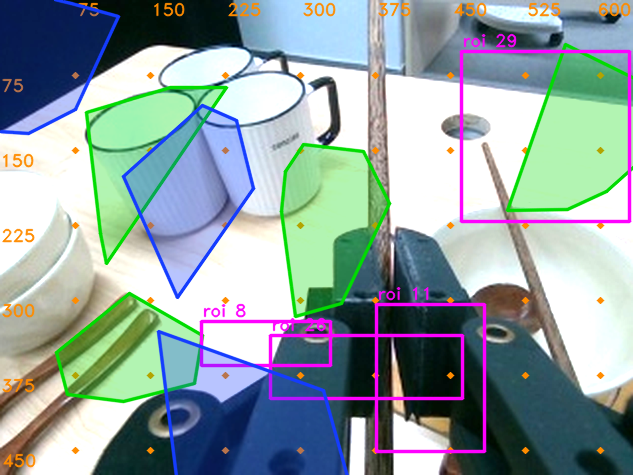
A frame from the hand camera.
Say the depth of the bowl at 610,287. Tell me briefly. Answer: Roughly 22.4 centimetres.
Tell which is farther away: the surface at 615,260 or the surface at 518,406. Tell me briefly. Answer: The more distant is the surface at 615,260.
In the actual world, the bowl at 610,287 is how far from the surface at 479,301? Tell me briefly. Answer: roughly 7.0 centimetres
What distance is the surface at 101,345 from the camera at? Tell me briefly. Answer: I'd estimate 31.5 centimetres.
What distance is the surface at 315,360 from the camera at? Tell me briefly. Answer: It's roughly 6.4 centimetres from the lens.
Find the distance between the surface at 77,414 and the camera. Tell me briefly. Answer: Close to 28.2 centimetres.
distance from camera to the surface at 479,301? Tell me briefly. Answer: I'd estimate 25.6 centimetres.
